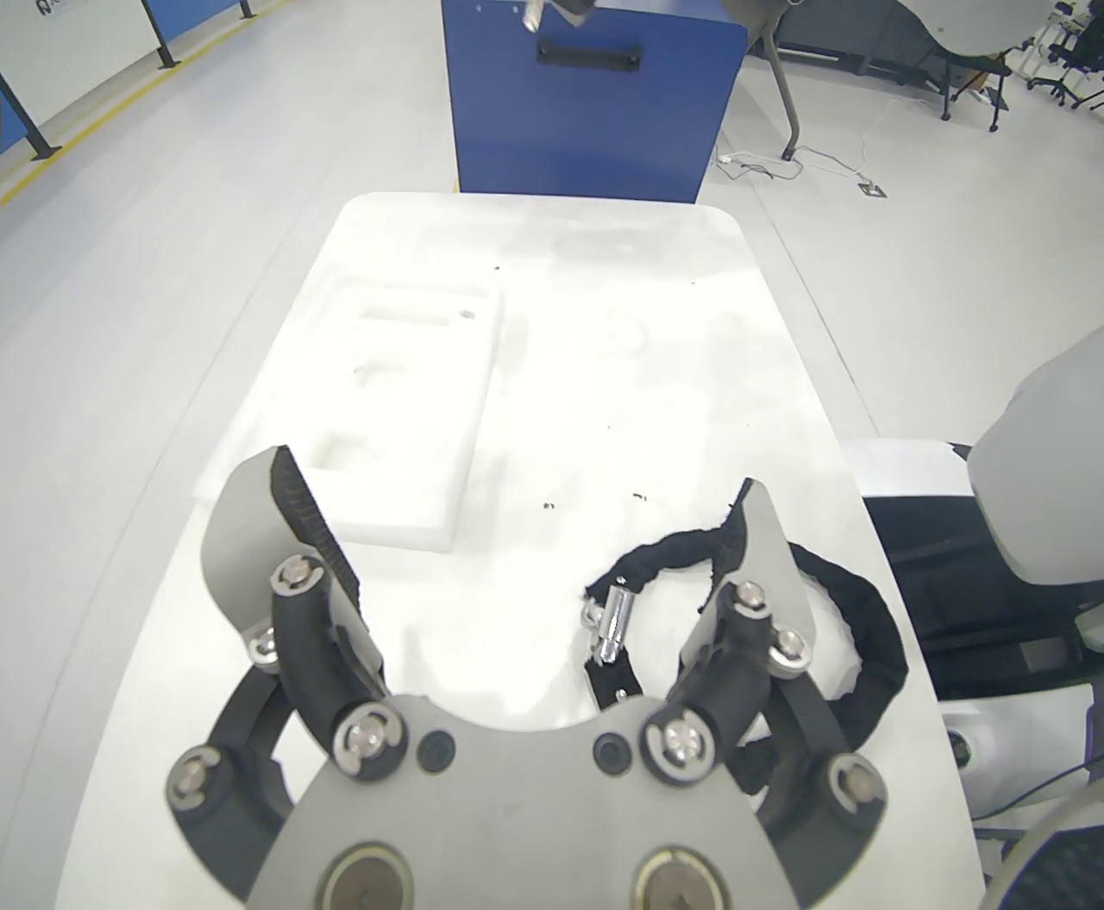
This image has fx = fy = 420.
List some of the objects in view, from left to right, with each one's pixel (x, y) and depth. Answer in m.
white foam tray: [376, 390]; 0.382 m
blue cabinet: [630, 101]; 0.562 m

